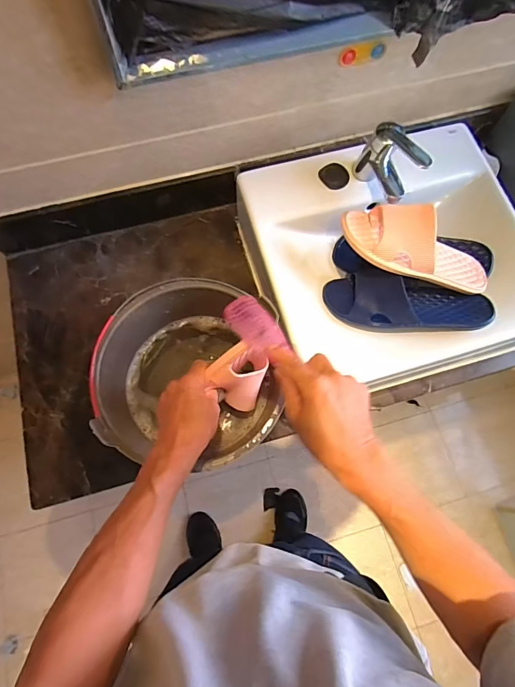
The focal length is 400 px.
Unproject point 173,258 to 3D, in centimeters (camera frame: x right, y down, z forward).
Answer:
(-17.4, -17.5, 81.6)

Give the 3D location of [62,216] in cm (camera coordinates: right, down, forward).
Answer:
(-37.4, -24.2, 75.9)

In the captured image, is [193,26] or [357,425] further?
[193,26]

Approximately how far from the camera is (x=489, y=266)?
0.68 metres

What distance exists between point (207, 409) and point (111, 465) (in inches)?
12.63

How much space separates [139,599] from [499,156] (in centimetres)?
95.7

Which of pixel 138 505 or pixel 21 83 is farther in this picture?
pixel 21 83

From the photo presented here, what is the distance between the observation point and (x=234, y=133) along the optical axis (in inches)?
26.70

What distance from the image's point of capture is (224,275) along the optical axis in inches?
32.63

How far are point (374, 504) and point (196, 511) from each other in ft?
3.55

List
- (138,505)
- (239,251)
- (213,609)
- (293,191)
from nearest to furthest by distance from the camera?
(213,609) < (138,505) < (293,191) < (239,251)

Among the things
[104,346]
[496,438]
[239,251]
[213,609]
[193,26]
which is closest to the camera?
[213,609]

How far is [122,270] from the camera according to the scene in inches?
32.06

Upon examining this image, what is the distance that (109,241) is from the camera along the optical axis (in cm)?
82.7

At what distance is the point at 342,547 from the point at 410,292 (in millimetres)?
969

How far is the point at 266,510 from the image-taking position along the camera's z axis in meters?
1.31

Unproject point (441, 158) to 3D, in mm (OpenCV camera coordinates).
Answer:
(328, -329, 706)

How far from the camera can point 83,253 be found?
0.82 metres

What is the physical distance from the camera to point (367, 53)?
23.46 inches

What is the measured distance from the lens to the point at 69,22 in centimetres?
46.8

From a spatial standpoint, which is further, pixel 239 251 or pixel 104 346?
pixel 239 251

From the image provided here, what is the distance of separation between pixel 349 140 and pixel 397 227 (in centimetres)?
25.1

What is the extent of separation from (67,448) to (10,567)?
894mm
